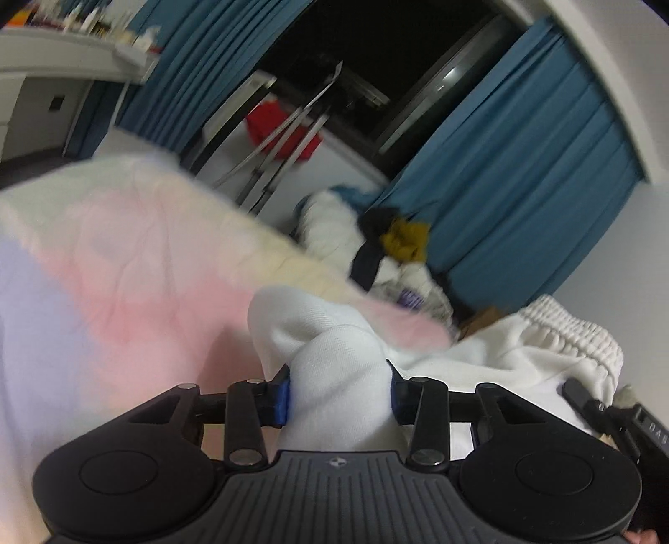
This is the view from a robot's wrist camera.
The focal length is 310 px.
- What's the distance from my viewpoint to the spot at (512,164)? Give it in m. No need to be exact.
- 1.6 m
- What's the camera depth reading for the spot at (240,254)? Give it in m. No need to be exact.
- 0.5 m
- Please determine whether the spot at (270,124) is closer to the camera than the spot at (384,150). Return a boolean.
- True
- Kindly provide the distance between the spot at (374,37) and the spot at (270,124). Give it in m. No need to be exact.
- 0.9 m
